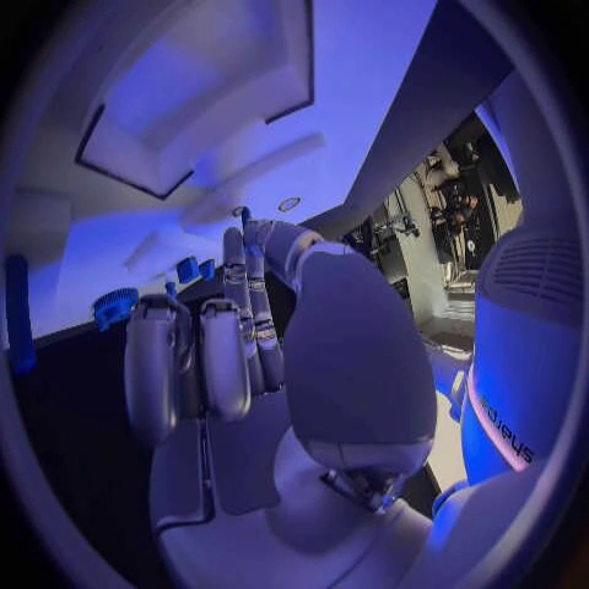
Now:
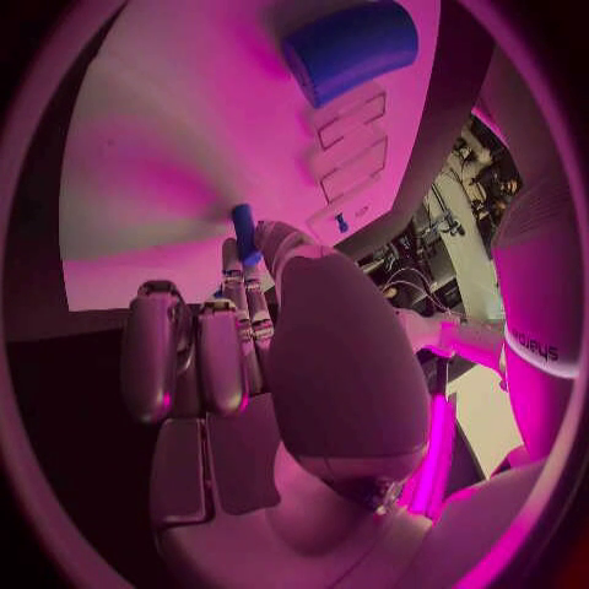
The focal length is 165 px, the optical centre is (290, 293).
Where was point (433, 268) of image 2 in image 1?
[385, 264]
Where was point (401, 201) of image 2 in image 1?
[360, 195]
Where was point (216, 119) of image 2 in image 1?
out of view
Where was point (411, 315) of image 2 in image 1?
hidden
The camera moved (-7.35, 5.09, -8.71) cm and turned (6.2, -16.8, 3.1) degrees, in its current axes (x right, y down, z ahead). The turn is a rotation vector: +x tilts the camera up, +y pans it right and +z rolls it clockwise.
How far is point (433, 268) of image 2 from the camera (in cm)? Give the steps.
Same point in image 1: (385, 264)
Lens distortion: too large to triangulate
Estimated depth: about 112.8 cm
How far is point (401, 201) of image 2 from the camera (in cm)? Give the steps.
Same point in image 1: (360, 195)
Lens distortion: too large to triangulate
Estimated depth: about 29.8 cm
